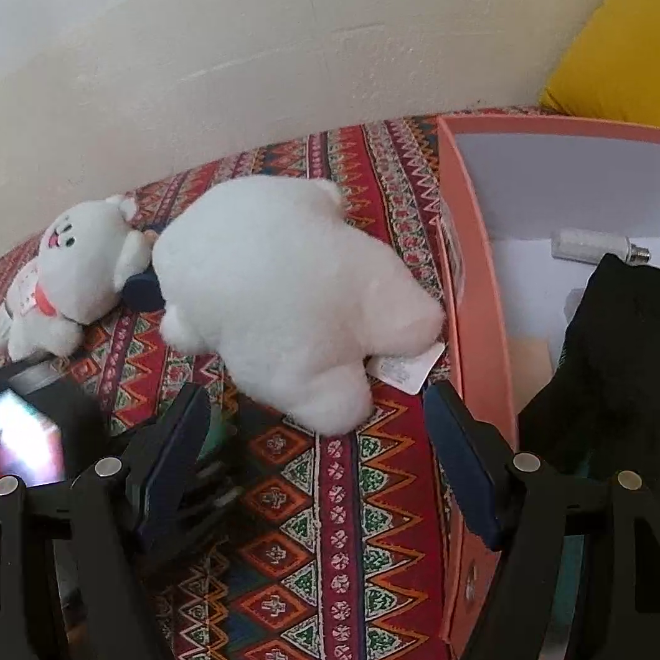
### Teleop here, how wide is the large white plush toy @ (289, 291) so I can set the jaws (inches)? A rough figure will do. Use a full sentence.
For the large white plush toy @ (289, 291), the width is 7 inches.

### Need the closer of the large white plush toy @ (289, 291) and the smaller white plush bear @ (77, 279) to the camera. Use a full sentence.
In the depth comparison of the large white plush toy @ (289, 291) and the smaller white plush bear @ (77, 279), the closer one is the large white plush toy.

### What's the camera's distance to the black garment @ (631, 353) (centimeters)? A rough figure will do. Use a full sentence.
The range from the camera to the black garment @ (631, 353) is 17 centimeters.

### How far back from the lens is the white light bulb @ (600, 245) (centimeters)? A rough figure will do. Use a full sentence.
The white light bulb @ (600, 245) sits 26 centimeters from the camera.

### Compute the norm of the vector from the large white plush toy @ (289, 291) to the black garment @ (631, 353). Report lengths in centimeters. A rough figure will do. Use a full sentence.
Measured point to point, the large white plush toy @ (289, 291) and the black garment @ (631, 353) are 22 centimeters apart.

